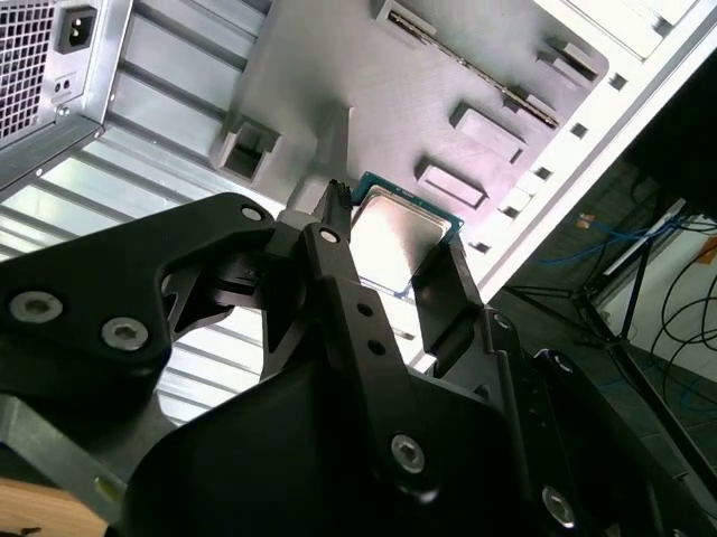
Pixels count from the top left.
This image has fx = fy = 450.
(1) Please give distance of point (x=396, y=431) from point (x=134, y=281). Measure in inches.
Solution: 2.0
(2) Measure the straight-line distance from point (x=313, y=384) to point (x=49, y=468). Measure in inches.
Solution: 1.6
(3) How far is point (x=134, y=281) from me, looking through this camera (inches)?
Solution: 2.9
